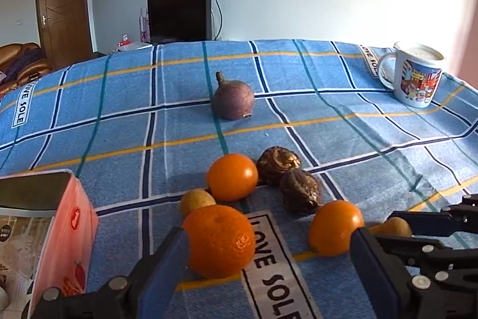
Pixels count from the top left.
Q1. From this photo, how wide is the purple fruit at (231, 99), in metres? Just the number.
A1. 0.048

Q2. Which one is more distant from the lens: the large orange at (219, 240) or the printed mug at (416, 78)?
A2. printed mug

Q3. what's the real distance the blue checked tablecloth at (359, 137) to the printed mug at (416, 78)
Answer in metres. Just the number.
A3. 0.186

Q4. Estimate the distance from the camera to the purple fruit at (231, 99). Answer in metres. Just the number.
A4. 0.274

